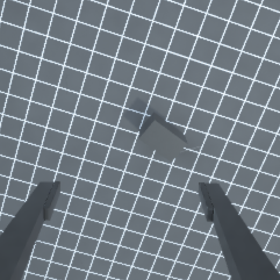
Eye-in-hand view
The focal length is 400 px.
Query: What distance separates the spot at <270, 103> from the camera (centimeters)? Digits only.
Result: 28.6
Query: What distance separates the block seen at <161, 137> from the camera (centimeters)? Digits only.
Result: 27.8
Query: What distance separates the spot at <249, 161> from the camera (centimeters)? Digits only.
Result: 30.4
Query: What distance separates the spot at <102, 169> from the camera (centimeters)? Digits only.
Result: 30.7
